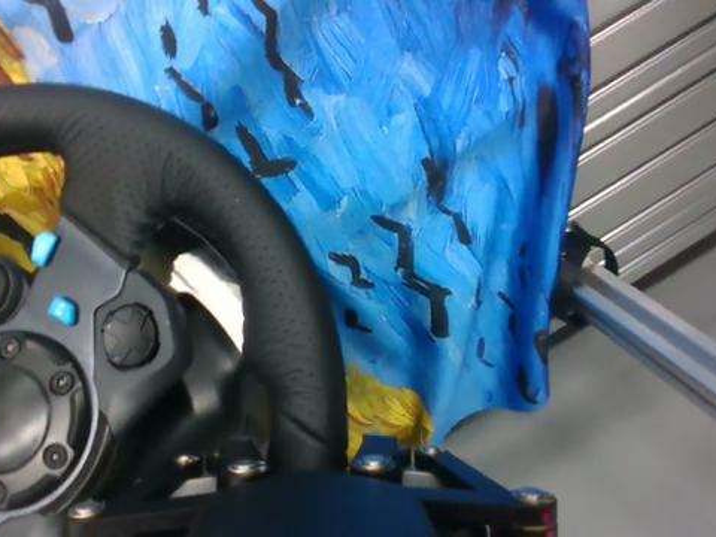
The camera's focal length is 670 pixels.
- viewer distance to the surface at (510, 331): 555mm
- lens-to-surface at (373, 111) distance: 432mm
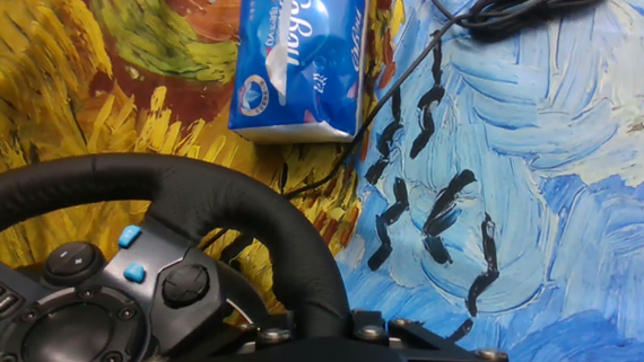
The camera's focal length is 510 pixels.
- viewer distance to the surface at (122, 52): 475mm
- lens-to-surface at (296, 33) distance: 358mm
